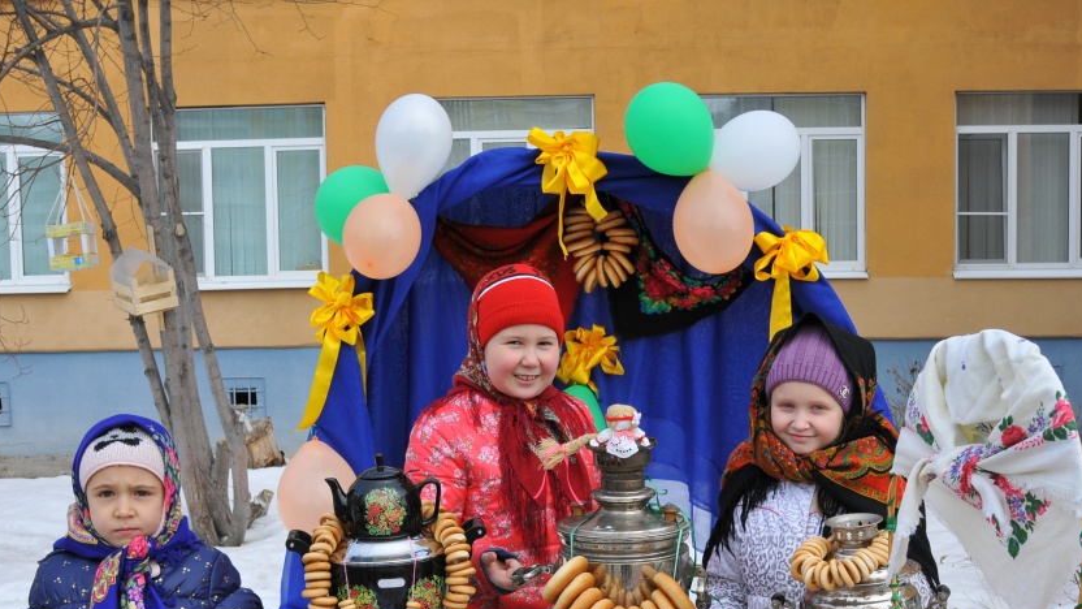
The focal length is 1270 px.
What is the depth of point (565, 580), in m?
2.146
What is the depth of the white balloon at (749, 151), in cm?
305.1
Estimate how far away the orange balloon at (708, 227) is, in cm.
298.8
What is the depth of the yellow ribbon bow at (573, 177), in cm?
312.7
